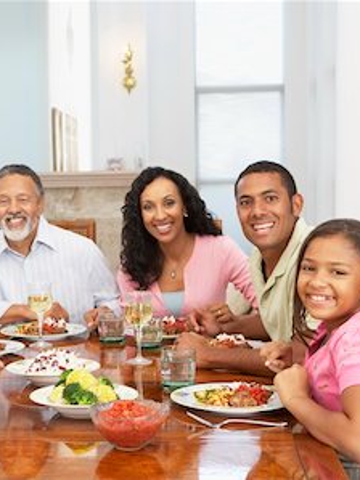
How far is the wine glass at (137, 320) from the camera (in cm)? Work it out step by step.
Opposite edges: (138, 291), (138, 366)
Physical size ≈ 18.4 cm
Size in pixels = 366 - 291 = 75 px
Focal length ≈ 840 px
Distance = focal length × physical size / size in pixels = 840 × 18.4 / 75 = 206.1 cm
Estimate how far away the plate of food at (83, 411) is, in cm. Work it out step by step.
Opposite edges: (29, 399), (138, 396)
Physical size ≈ 20.6 cm
Size in pixels = √((138 - 29)² + (399 - 396)²) = 109 px
Distance = focal length × physical size / size in pixels = 840 × 20.6 / 109 = 158.8 cm
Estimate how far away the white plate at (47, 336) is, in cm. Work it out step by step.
Opposite edges: (0, 332), (87, 331)
Physical size ≈ 26.2 cm
Size in pixels = √((87 - 0)² + (332 - 331)²) = 87 px
Distance = focal length × physical size / size in pixels = 840 × 26.2 / 87 = 253.0 cm
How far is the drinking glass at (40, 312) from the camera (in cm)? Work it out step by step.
Opposite edges: (40, 281), (40, 348)
Physical size ≈ 18.4 cm
Size in pixels = 348 - 281 = 67 px
Distance = focal length × physical size / size in pixels = 840 × 18.4 / 67 = 230.7 cm
